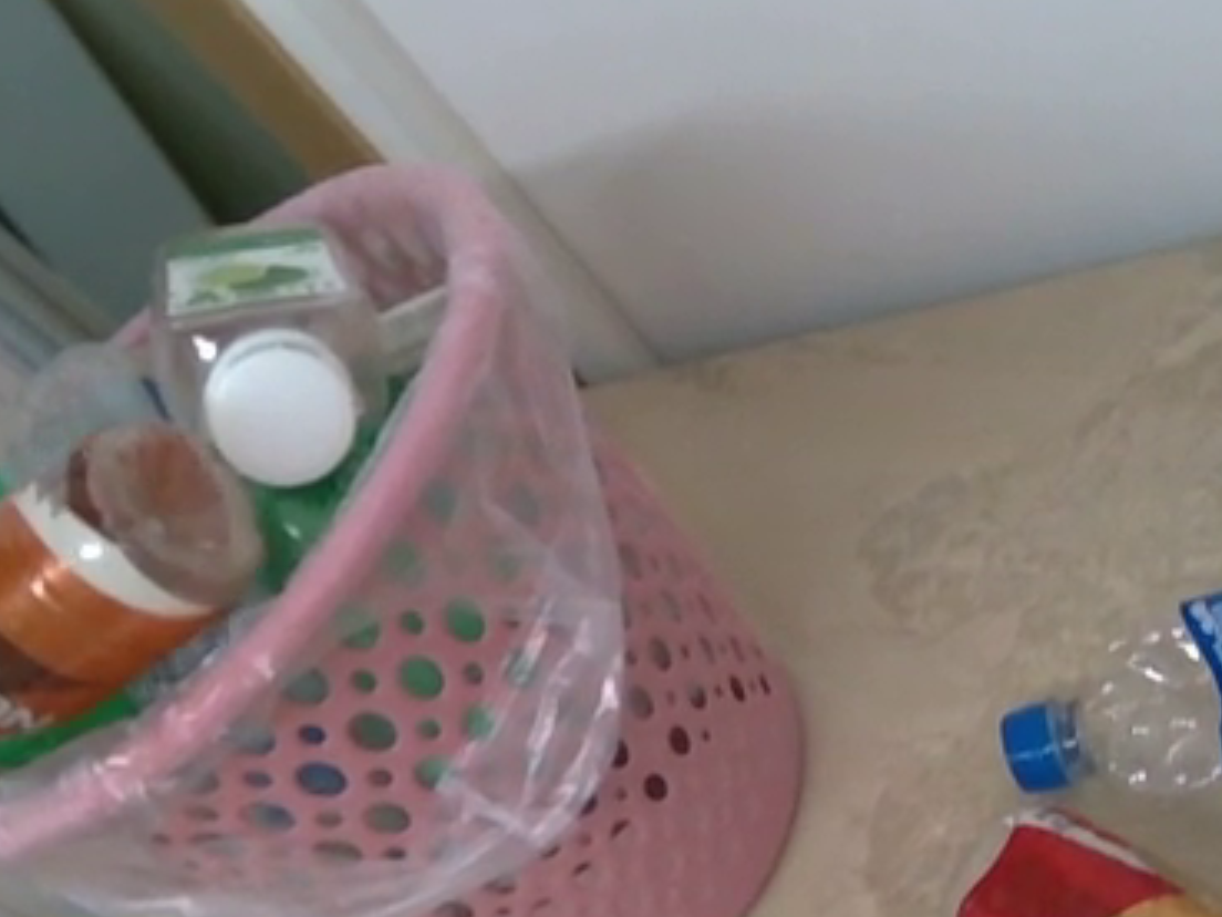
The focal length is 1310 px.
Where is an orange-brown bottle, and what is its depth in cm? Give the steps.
Pixel: (91, 573)
Edges: (0, 504), (126, 683)
Apparent size = sqrt((126 - 0)^2 + (683 - 504)^2) = 219 px
Actual size: about 5.5 cm
Distance from the camera = focal length * actual size / apparent size = 1310 * 5.5 / 219 = 32.9 cm
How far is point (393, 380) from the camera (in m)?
0.38
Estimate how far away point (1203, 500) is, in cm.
49.8
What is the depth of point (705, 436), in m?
0.70
